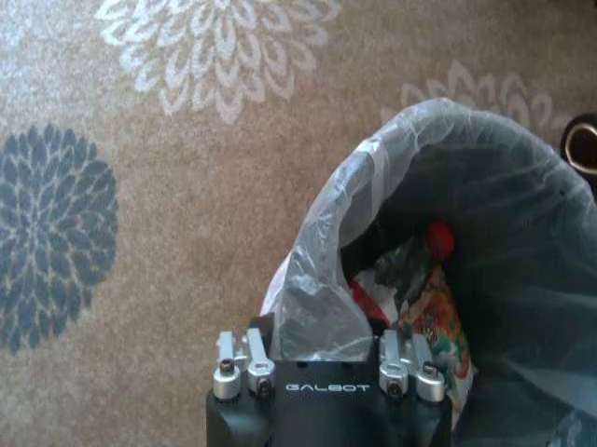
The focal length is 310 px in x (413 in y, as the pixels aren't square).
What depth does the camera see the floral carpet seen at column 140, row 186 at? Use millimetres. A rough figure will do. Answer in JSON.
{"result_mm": 526}

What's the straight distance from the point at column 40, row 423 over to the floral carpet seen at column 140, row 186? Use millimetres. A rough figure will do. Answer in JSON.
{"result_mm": 302}

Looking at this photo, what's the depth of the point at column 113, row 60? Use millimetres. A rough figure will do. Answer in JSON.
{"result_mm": 587}

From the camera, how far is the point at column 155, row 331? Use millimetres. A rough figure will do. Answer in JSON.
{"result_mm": 477}

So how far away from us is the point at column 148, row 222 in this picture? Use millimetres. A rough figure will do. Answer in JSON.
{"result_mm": 513}

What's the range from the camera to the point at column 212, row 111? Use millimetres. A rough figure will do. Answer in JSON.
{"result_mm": 570}

